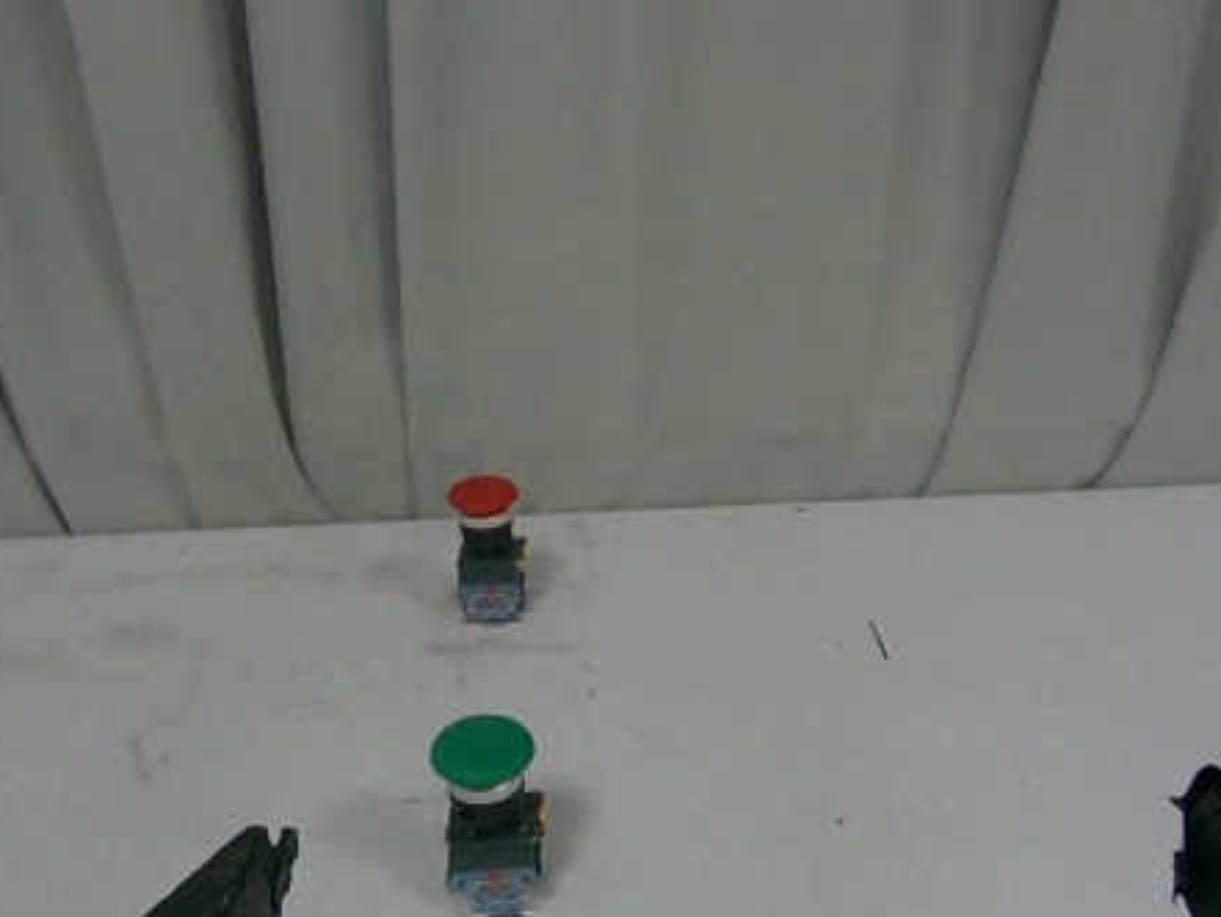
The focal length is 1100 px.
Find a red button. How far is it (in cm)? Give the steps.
Position in the image: (479, 495)
Opposite edges: (448, 497), (517, 497)
Size in pixels = 517 - 448 = 69 px
True size: about 3.7 cm
Distance from the camera = focal length * true size / size in pixels = 1100 * 3.7 / 69 = 59.0 cm
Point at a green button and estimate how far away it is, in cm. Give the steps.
Position in the image: (479, 752)
Opposite edges: (432, 754), (534, 754)
Size in pixels = 534 - 432 = 102 px
True size: about 3.8 cm
Distance from the camera = focal length * true size / size in pixels = 1100 * 3.8 / 102 = 41.0 cm
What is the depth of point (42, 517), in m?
0.71
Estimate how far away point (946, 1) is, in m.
0.55
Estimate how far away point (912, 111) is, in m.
0.58
